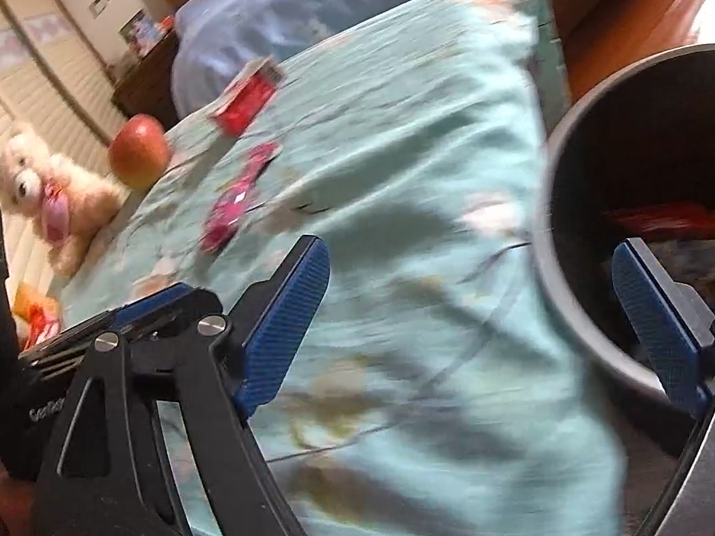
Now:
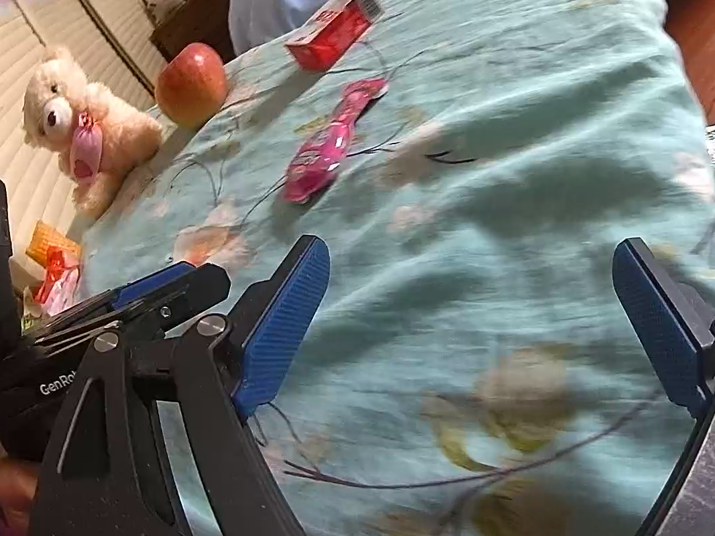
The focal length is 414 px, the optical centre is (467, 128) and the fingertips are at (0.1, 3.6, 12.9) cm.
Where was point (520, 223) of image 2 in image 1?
[349, 259]
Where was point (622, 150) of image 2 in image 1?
[418, 196]
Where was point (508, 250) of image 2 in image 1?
[340, 282]
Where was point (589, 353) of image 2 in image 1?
[380, 362]
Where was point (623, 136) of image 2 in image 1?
[424, 183]
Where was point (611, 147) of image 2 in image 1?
[412, 194]
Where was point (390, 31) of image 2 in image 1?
[288, 96]
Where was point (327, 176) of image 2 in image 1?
[229, 229]
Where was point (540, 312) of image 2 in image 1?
[355, 330]
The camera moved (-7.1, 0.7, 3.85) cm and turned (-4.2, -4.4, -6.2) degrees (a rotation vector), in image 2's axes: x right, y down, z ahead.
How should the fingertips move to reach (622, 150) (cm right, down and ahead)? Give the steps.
In image 1: (418, 196)
Lens distortion: small
Corrected for the turn = (418, 196) rotated by (4.2, 4.4, 6.2) degrees = (445, 161)
Disparity in x = 445 - 622 = -177 px
Pixels from centre = 445 - 467 = -22 px
Depth = (focal length * move right - pixels from centre * move ahead) / disparity = (414 * (-7.1) - (-22) * 3.85) / (-177) = (-2939.4 - (-84.7)) / (-177) = -2854.7 / (-177) = 16.1 cm
Right of the camera: about 6.4 cm
Down from the camera: about 0.9 cm
Offset = (right, down, depth) - fingertips = (6.4, 0.9, 16.1) - (0.1, 3.6, 12.9) = (6.3, -2.7, 3.2) cm
Between the fingers? no
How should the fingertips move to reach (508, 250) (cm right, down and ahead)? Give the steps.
In image 1: (340, 282)
Lens distortion: too large to triangulate
Estimated depth: about 15.7 cm
Right of the camera: about 1.6 cm
Down from the camera: about 4.8 cm
Offset = (right, down, depth) - fingertips = (1.6, 4.8, 15.7) - (0.1, 3.6, 12.9) = (1.5, 1.2, 2.8) cm
Between the fingers? no
